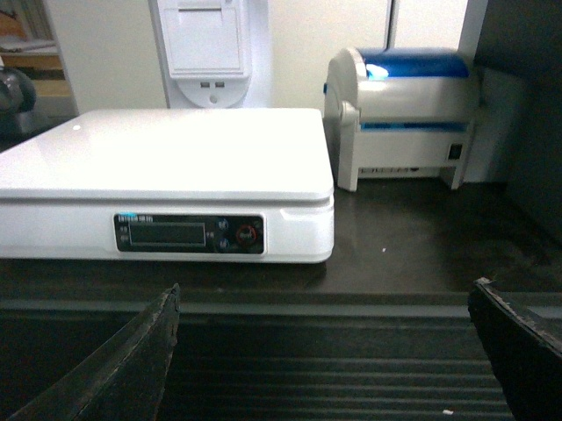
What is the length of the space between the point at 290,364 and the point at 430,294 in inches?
6.12

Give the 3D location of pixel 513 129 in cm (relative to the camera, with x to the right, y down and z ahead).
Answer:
(29.5, -11.6, 45.7)

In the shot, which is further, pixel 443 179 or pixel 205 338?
pixel 443 179

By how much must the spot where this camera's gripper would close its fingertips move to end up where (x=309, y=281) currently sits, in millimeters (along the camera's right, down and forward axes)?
(13, 37, 232)

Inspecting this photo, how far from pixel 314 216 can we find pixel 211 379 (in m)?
0.209

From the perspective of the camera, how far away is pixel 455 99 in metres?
0.428

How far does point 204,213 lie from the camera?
307 mm

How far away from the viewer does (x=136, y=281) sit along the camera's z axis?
333mm

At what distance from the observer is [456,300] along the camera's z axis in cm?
32.3

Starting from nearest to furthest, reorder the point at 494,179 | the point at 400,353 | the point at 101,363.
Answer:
the point at 101,363
the point at 400,353
the point at 494,179

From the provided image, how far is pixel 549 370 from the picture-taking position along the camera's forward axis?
0.072 meters

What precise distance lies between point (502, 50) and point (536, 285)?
24.8 centimetres

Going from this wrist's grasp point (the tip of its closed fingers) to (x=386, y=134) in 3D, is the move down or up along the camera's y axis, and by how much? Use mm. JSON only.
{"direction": "up", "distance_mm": 129}

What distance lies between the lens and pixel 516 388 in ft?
0.268

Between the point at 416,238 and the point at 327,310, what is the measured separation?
143mm

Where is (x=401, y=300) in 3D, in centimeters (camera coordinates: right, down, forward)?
(10.6, 7.5, 32.3)

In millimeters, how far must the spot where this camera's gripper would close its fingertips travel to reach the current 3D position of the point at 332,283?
236

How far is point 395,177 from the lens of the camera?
0.528m

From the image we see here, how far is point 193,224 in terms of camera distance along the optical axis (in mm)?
310

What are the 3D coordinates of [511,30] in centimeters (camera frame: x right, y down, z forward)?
(23.2, -19.5, 36.2)

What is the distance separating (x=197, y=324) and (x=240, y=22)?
0.436m

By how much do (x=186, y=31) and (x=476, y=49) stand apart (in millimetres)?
403

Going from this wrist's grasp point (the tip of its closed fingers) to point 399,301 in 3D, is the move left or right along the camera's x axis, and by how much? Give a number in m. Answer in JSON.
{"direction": "right", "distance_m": 0.094}

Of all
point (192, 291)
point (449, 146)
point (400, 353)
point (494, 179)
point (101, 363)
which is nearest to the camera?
point (101, 363)

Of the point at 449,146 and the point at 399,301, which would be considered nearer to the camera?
the point at 399,301

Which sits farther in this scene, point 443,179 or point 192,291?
point 443,179

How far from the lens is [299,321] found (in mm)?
335
